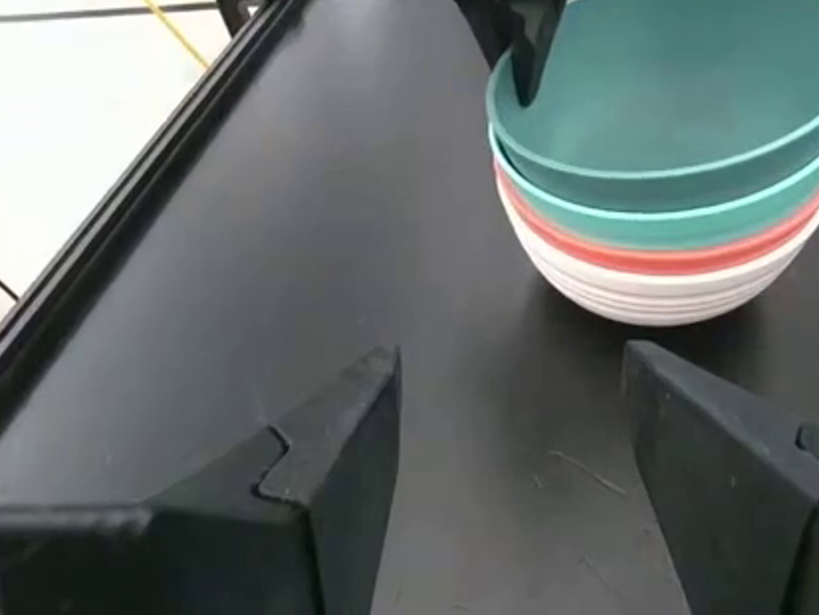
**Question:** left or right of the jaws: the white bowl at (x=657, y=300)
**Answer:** right

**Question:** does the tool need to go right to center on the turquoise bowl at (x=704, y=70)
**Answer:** yes

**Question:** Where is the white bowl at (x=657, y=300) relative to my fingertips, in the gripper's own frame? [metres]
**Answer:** right: 0.071 metres; down: 0.049 metres; forward: 0.146 metres

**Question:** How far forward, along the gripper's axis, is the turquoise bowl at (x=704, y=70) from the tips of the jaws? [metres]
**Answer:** around 0.240 metres

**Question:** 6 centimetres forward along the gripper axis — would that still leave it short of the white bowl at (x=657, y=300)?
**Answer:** yes

